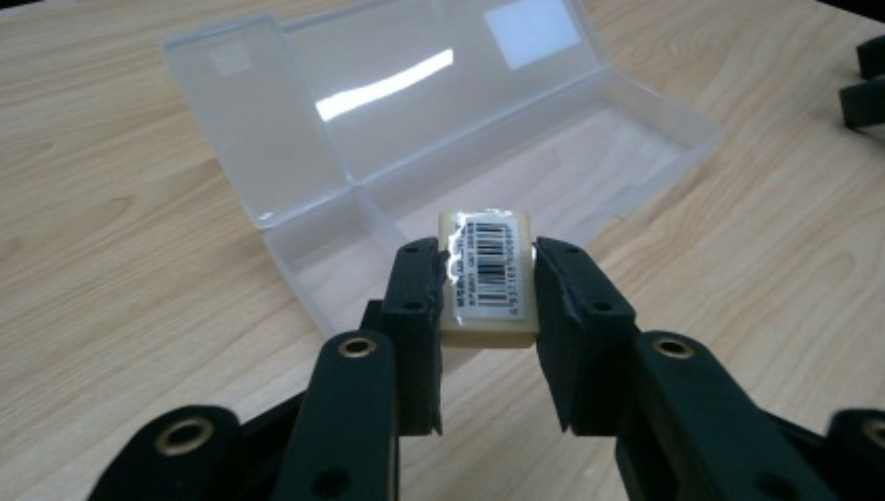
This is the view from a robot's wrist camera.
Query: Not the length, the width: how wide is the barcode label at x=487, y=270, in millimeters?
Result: 16 millimeters
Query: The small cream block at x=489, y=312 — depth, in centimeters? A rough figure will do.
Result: 10 centimeters.
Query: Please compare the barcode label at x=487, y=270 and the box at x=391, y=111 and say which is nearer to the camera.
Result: The closer one is the barcode label.
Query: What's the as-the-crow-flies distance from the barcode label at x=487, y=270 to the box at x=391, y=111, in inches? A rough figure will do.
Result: About 5 inches, straight-line.
